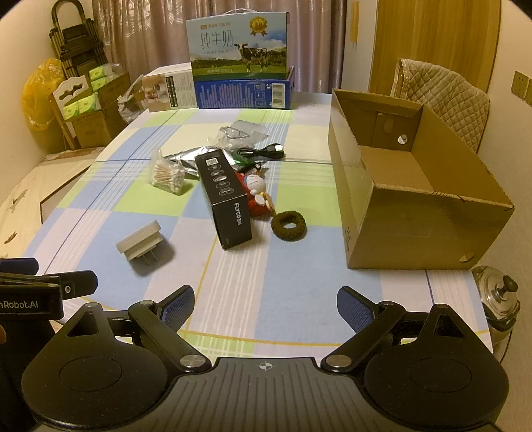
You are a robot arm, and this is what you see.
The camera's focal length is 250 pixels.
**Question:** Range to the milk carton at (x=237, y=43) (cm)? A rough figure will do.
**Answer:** I'd say 51 cm.

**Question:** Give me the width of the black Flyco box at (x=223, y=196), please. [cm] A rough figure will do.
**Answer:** Roughly 4 cm.

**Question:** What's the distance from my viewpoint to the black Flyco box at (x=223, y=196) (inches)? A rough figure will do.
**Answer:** Looks like 11 in.

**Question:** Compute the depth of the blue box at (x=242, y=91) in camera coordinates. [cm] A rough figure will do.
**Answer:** Approximately 62 cm.

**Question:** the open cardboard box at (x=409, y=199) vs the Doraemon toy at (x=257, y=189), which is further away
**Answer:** The Doraemon toy is further away.

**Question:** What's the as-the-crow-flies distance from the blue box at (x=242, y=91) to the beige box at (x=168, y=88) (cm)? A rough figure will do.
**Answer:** Estimated: 24 cm.

